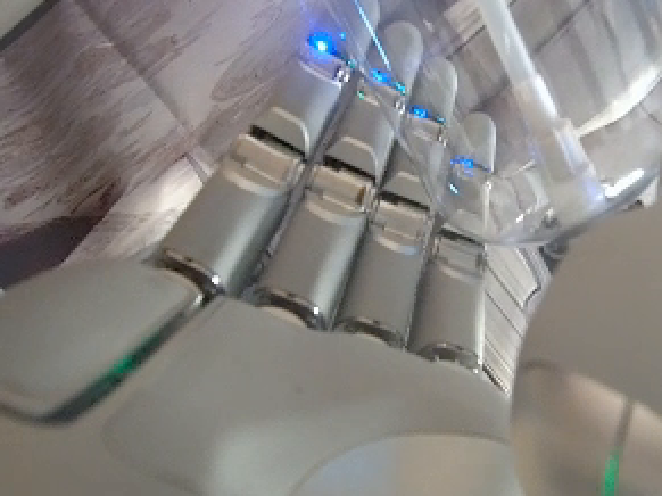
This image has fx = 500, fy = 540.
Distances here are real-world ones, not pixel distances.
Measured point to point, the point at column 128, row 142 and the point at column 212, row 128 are 6.7 centimetres apart.
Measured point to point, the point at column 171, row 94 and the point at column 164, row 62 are 2.4 centimetres apart.
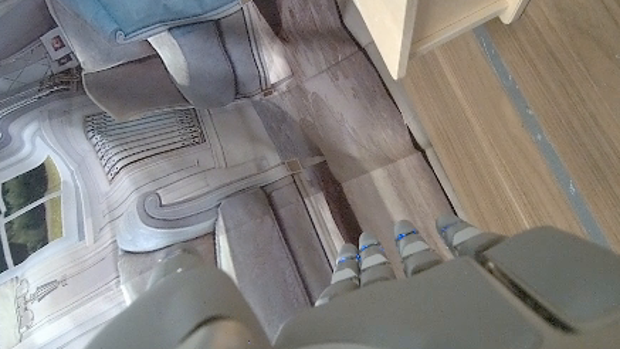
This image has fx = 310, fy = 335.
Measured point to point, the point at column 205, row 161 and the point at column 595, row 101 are 49.4 centimetres apart.
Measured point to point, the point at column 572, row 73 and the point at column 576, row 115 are 3.1 centimetres apart.
